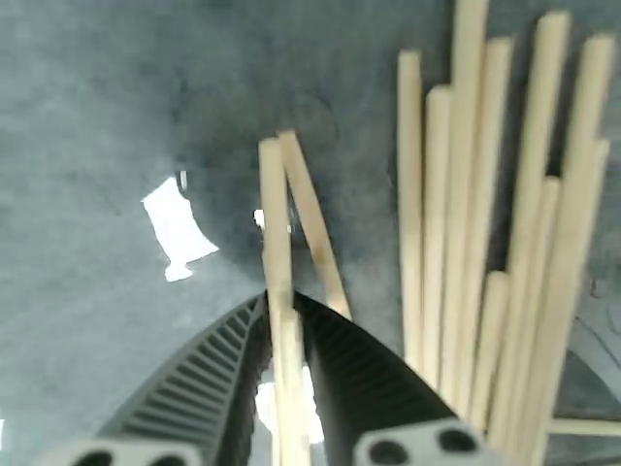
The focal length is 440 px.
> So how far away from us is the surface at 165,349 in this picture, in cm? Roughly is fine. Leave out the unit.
14
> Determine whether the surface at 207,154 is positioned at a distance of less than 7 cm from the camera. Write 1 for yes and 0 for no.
0
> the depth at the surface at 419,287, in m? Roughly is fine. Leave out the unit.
0.13
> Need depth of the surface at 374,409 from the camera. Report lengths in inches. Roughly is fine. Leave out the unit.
3
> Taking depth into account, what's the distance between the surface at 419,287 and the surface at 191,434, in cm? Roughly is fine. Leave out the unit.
7
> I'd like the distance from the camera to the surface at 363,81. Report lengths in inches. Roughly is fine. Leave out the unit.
4
